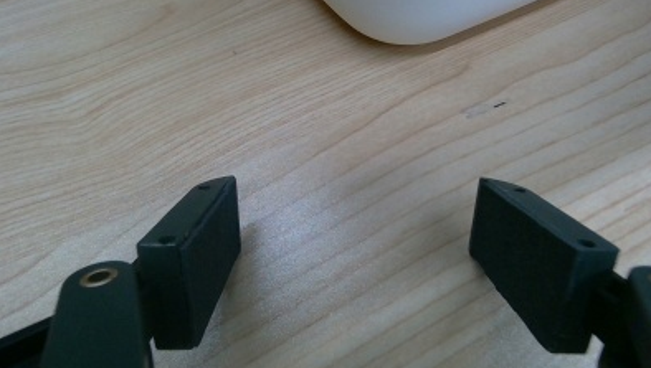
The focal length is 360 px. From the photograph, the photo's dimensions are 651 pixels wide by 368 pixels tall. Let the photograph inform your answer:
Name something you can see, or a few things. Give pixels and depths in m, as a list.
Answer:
- tub (432, 12): 0.129 m

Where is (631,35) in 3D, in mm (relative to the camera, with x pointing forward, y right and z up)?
(153, 130, 63)

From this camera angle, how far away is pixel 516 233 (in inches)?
2.92

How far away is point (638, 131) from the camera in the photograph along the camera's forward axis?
128 millimetres

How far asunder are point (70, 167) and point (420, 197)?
0.12 m

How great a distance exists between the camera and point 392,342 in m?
0.09

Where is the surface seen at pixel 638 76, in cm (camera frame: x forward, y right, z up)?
(14.1, 12.3, 4.2)

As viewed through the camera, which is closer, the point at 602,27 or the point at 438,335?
the point at 438,335

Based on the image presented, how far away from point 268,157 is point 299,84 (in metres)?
0.03

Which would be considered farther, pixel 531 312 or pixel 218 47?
pixel 218 47

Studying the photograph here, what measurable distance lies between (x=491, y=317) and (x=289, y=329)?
55 millimetres

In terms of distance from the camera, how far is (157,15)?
155 millimetres

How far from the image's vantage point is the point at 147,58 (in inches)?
5.60

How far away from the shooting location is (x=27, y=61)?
14.1 centimetres

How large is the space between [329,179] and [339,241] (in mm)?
22

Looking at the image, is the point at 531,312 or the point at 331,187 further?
the point at 331,187

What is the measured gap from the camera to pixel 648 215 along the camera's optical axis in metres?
0.11

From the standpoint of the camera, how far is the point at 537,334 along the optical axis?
6.9 centimetres
